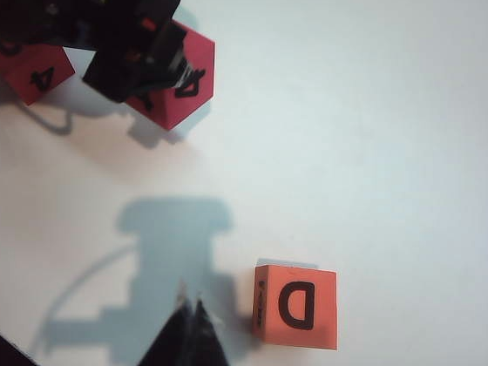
From the viewpoint of someone standing in front of the camera but facing toward the lens, on which side, left or right, does the orange block at 294,298 sit relative to the red block at 33,69?

left

Treating the picture as a map oriented with north at the top, which is further south: the red block at 33,69 or the orange block at 294,298?

the orange block

A hand sweeping in sideways from the right side of the frame would come level with which one first, the red block at 33,69 or the orange block at 294,298?

the orange block

